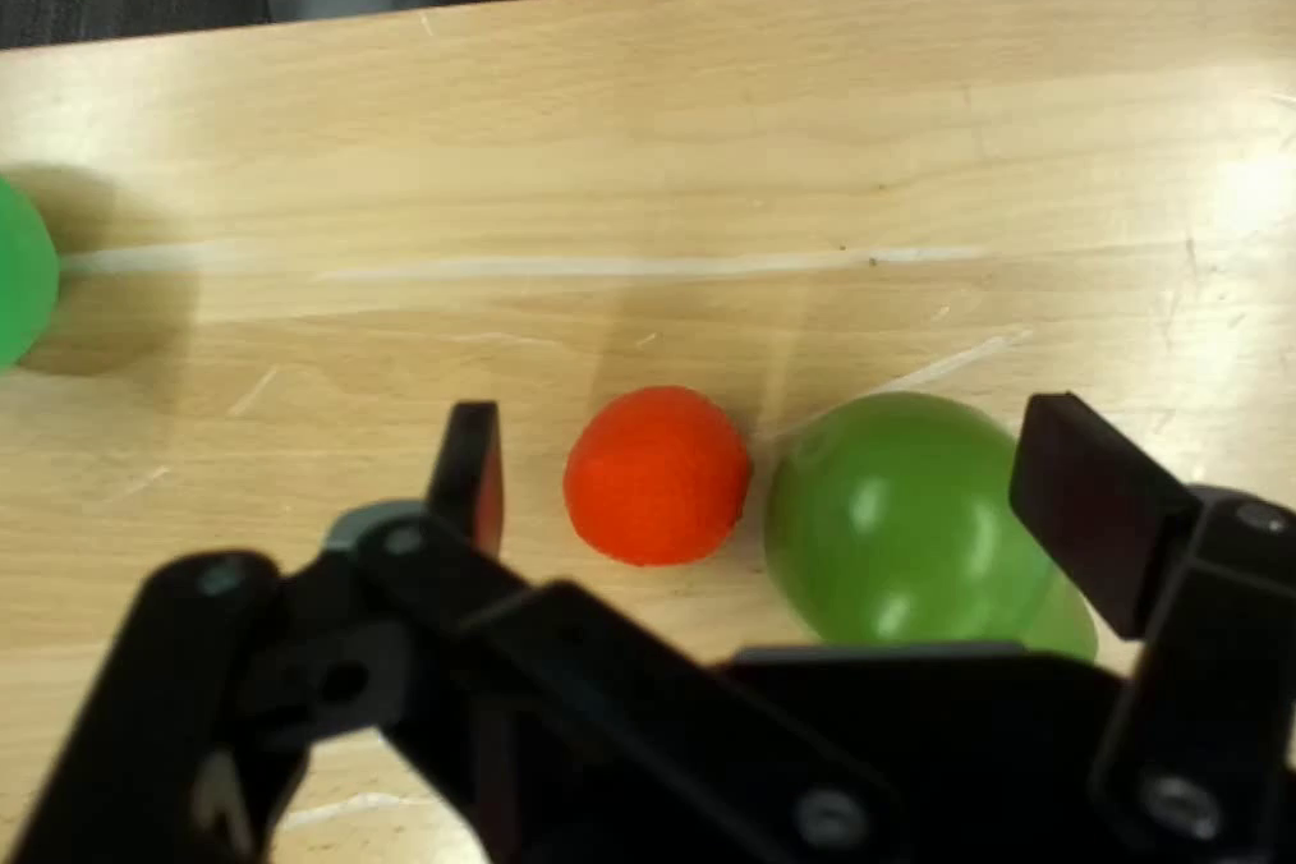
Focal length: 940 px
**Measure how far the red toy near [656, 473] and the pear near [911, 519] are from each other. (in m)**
0.056m.

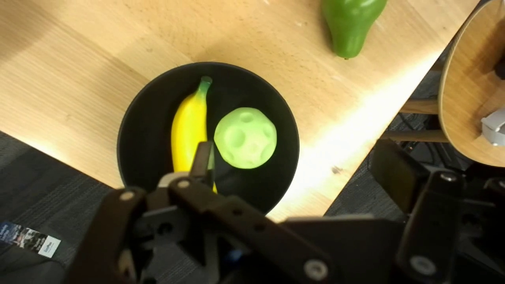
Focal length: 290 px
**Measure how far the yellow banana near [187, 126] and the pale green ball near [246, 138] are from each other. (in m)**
0.063m.

